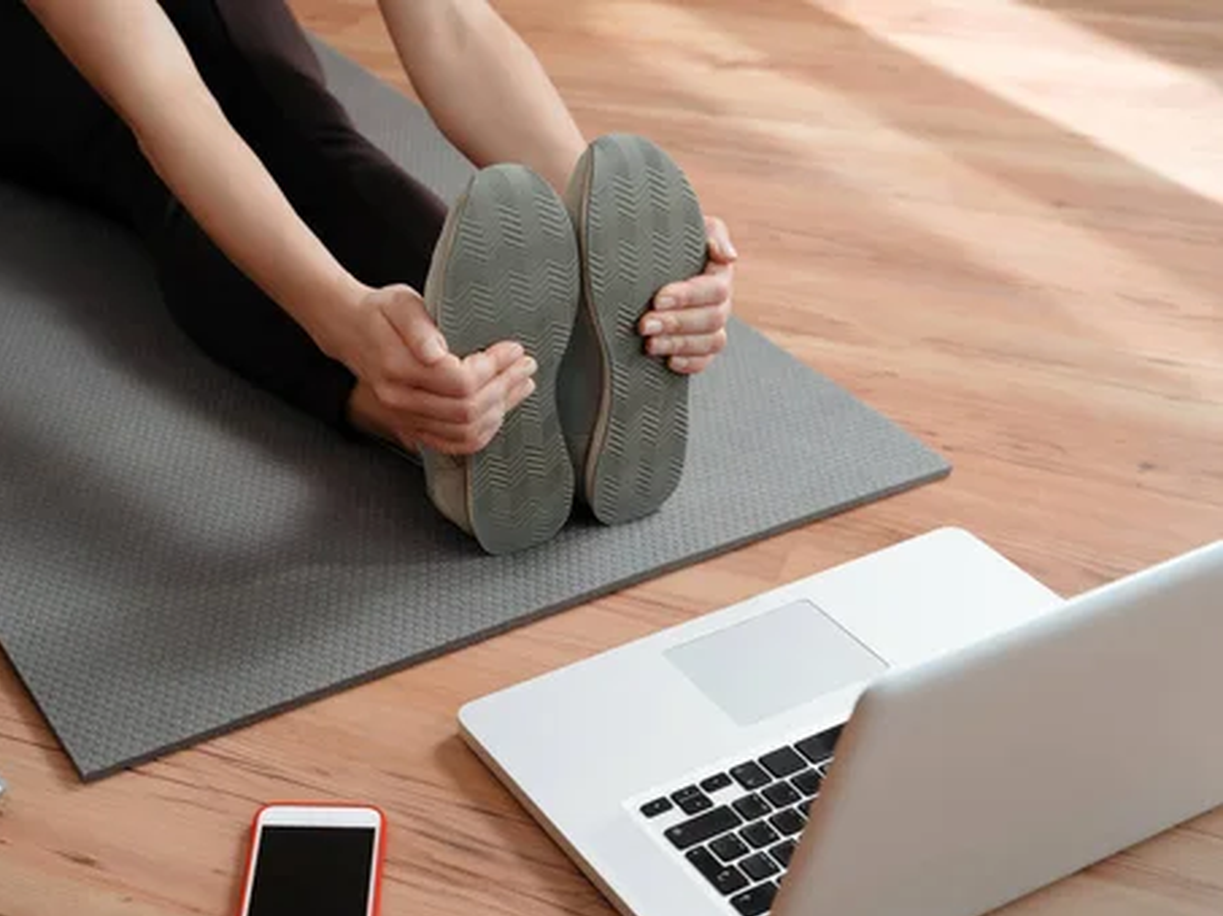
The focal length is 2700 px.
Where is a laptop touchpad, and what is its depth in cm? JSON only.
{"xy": [776, 663], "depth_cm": 157.9}
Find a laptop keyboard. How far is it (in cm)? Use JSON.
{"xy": [746, 820], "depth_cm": 144.6}
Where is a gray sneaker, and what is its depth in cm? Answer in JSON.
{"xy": [606, 333], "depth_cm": 160.9}
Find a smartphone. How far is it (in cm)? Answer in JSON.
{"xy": [309, 911], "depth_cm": 142.6}
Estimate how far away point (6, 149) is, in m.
2.075
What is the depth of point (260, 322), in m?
1.799
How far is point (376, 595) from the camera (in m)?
1.651
